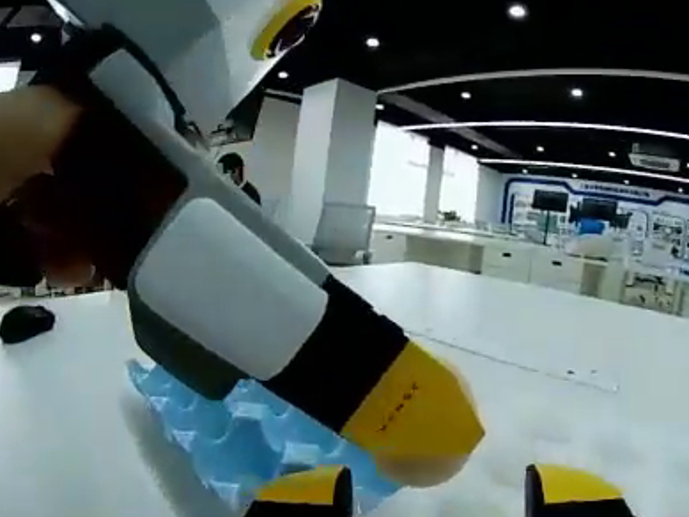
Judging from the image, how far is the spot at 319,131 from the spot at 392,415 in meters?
4.7 m
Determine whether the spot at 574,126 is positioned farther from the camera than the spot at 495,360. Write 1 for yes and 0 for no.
1
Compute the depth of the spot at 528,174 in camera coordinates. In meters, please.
5.7 m
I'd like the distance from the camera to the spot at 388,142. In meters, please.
5.9 m
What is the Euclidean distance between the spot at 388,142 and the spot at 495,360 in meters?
5.9 m
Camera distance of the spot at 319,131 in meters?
4.5 m
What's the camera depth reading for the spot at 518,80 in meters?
3.8 m
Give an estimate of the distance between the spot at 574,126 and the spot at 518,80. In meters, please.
1.3 m
